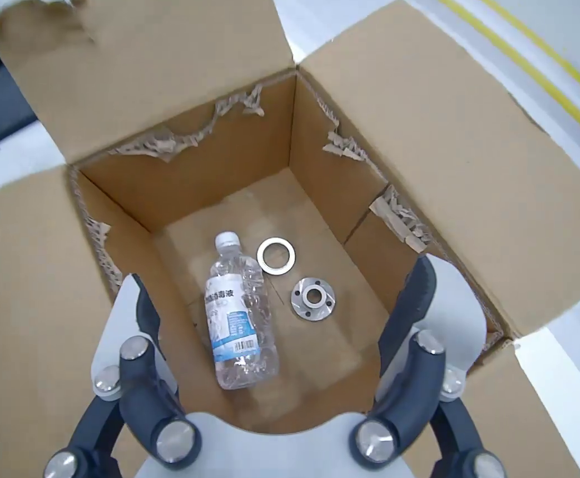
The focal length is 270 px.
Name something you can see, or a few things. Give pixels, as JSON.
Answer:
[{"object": "flat metal ring", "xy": [275, 254]}, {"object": "clear bottle", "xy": [239, 314]}]

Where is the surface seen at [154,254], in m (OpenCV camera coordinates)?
(-0.172, 0.025, 0.337)

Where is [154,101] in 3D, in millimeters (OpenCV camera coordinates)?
(-115, -113, 227)

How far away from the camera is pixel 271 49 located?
0.839 feet

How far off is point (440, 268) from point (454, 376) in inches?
1.32

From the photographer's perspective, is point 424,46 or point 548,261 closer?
point 548,261

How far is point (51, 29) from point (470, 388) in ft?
1.333

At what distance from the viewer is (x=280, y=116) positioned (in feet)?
1.013

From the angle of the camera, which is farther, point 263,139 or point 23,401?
point 263,139

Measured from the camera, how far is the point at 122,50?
0.213m

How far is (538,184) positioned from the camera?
20.4cm

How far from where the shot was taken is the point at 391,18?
26.0 centimetres

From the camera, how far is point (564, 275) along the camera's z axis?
0.186m

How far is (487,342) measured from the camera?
0.188 meters

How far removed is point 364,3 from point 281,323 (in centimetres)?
193.9

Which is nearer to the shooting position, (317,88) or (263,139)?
(317,88)

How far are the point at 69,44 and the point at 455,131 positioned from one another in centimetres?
31.9

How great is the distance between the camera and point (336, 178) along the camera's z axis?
0.978ft
